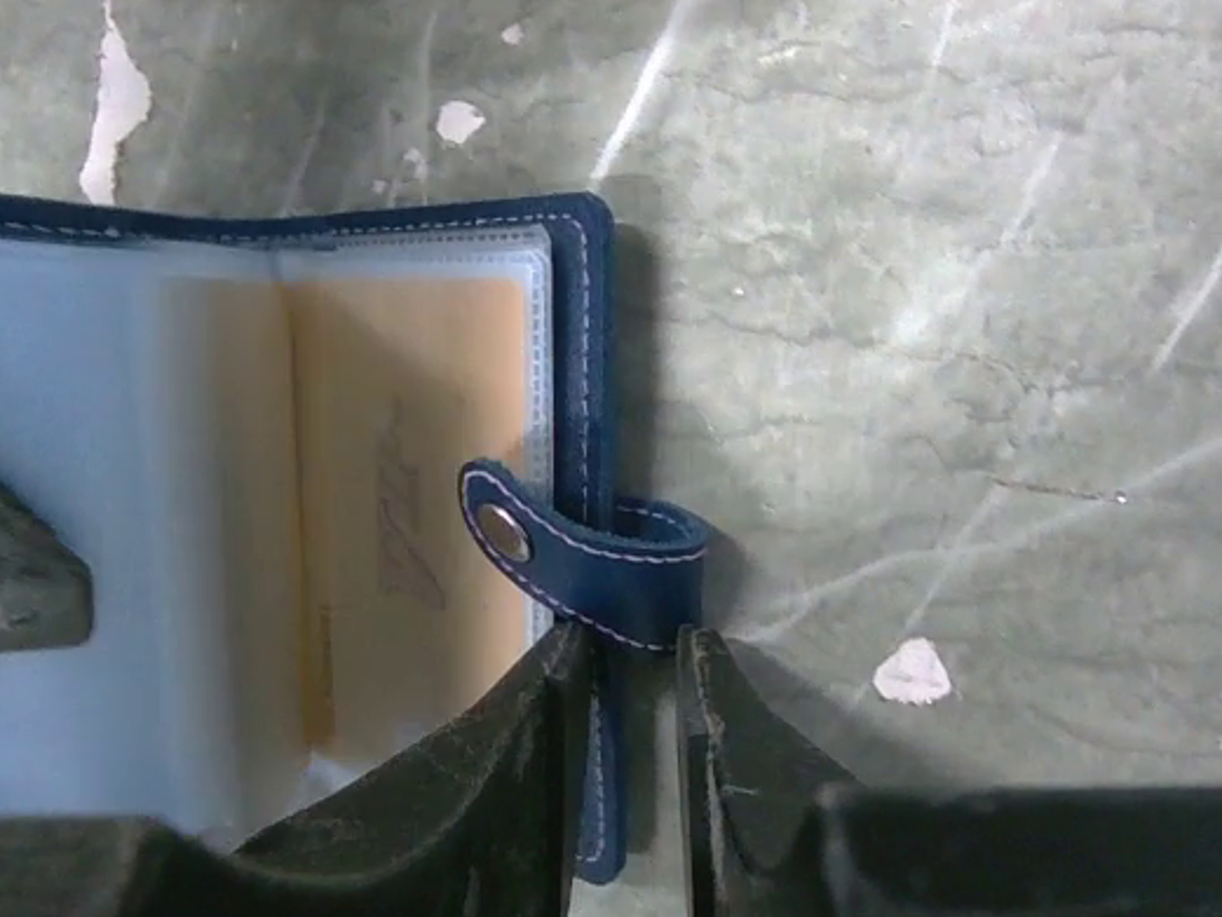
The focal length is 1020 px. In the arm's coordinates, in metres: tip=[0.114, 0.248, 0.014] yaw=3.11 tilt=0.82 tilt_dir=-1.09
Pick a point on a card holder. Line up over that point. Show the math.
Card holder: pixel (599, 552)
Where the gripper would land: (631, 657)
Offset right in the picture ≈ 0.001 m
Offset up in the picture ≈ 0.018 m
Picture right, in the arm's axes = (cos(yaw), sin(yaw)) = (cos(3.11), sin(3.11)) = (-1.000, 0.032)
Picture up, in the arm's axes = (-sin(yaw), cos(yaw)) = (-0.032, -1.000)
Move = offset right × picture right + offset up × picture up = 0.001 × (-1.000, 0.032) + 0.018 × (-0.032, -1.000) = (-0.002, -0.018) m
New position = tip + move = (0.114, 0.248) + (-0.002, -0.018) = (0.112, 0.230) m
Length of the move = √((-0.002)² + (-0.018)²) = 0.018 m
Lined up already (within 0.02 m)? 0.018 < 0.02, so yes
